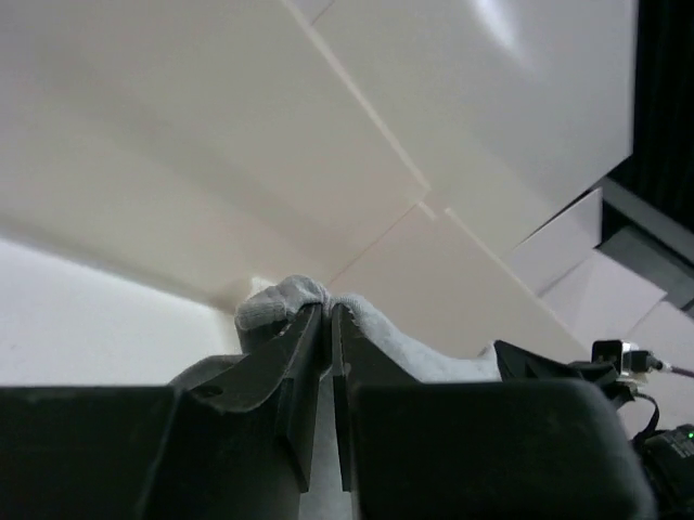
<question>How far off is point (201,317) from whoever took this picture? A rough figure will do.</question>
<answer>81 centimeters</answer>
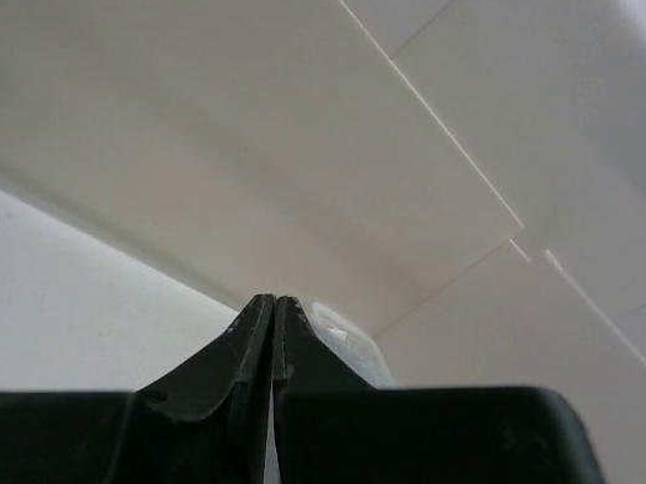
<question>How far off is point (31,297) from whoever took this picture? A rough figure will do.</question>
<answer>61 centimeters</answer>
